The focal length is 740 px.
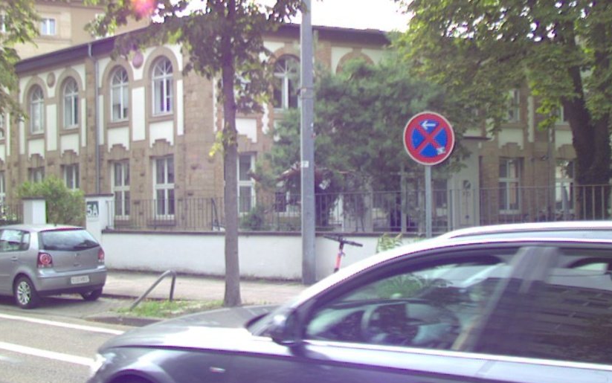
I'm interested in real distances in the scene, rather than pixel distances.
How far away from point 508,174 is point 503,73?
11.2 metres

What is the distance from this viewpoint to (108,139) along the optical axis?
2806cm

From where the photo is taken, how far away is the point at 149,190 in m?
26.6

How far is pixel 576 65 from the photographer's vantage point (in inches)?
771

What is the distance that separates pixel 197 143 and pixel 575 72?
1177 cm

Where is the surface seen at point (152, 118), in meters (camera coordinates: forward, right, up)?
(26.79, -5.65, 2.59)

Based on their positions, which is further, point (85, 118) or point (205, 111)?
point (85, 118)

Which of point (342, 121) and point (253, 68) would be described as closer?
point (253, 68)

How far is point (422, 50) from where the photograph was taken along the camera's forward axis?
21666 mm

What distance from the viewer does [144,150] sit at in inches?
1053

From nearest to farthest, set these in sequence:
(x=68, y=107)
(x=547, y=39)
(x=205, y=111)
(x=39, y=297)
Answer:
(x=39, y=297) < (x=547, y=39) < (x=205, y=111) < (x=68, y=107)

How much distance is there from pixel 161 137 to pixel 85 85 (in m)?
4.74

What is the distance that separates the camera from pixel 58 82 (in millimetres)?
29934

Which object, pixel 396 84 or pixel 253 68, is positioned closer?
pixel 253 68

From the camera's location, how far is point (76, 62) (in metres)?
29.2

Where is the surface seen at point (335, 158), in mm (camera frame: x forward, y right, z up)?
(19210, 713, 823)

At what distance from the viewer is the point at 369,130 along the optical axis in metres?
20.4

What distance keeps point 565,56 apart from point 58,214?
1452cm

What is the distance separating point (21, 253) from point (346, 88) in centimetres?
1125

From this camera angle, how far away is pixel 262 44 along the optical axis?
10.7 m

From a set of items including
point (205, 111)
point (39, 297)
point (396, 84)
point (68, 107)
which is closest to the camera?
point (39, 297)

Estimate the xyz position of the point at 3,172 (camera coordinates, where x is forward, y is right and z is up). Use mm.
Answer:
(32324, -13704, 838)

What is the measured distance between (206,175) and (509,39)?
1036 cm
